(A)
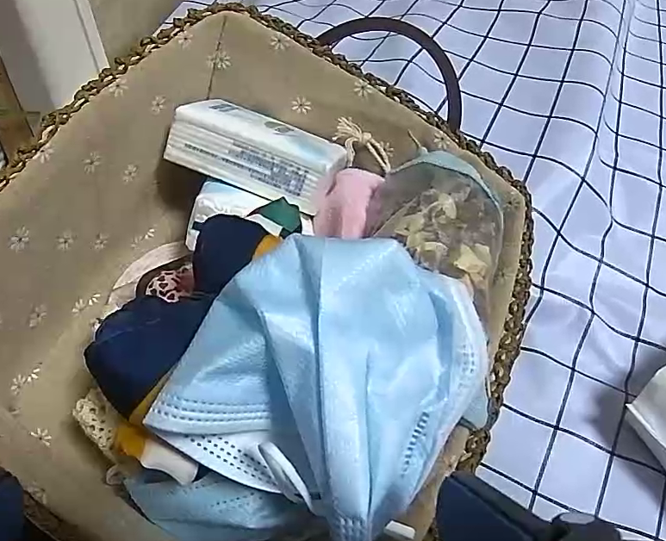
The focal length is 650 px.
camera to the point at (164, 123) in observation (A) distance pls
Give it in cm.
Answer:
About 27.7 centimetres from the camera.
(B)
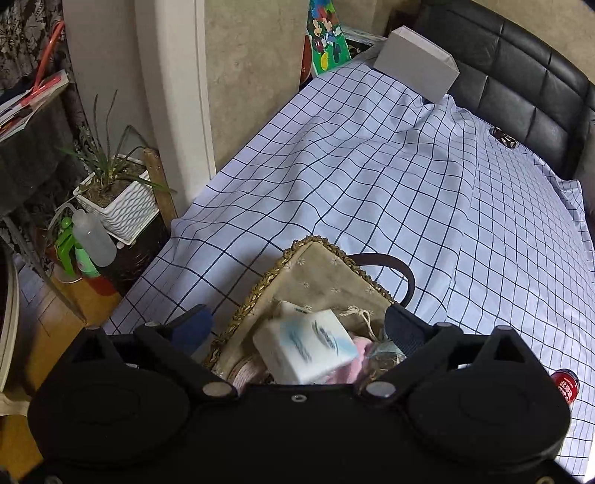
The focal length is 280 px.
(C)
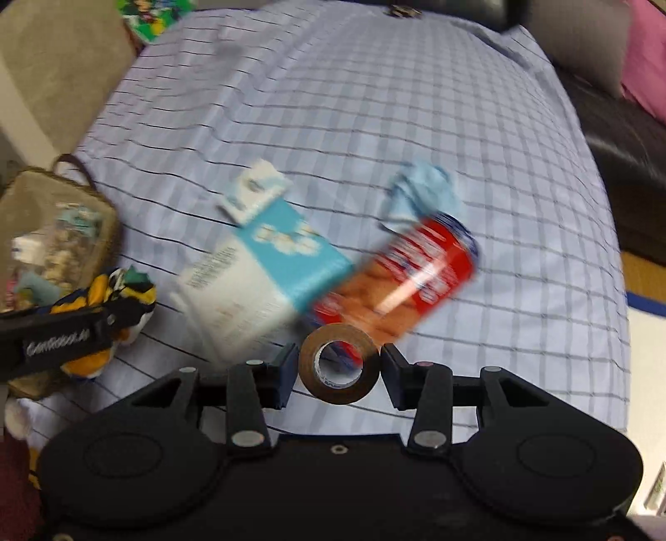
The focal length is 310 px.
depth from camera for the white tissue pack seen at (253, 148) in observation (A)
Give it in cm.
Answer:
Approximately 26.7 centimetres.
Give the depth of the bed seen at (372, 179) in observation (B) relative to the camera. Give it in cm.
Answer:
42.7 centimetres from the camera.
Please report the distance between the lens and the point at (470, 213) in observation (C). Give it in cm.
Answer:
About 32.2 centimetres.
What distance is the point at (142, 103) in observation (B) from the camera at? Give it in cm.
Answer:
I'd estimate 33.1 centimetres.
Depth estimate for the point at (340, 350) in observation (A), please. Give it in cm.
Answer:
Around 16.1 centimetres.
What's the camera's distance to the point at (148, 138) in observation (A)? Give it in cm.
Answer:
I'd say 27.0 centimetres.
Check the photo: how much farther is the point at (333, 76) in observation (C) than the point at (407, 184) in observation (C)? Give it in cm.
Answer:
It's 11.3 centimetres farther away.
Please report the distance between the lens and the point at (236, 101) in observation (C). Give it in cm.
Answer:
About 38.2 centimetres from the camera.
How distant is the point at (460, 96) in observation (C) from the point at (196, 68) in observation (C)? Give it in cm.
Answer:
About 49.3 centimetres.
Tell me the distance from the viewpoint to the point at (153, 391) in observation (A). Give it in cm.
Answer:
Close to 17.7 centimetres.
